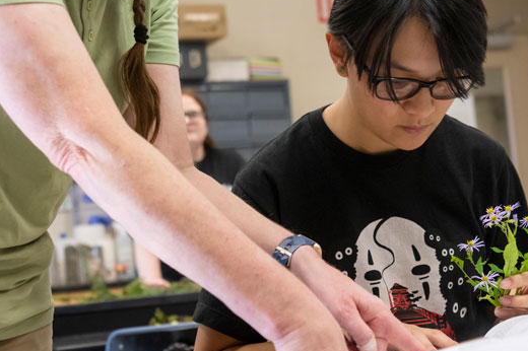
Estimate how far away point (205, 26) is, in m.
5.285
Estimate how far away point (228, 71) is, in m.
5.379
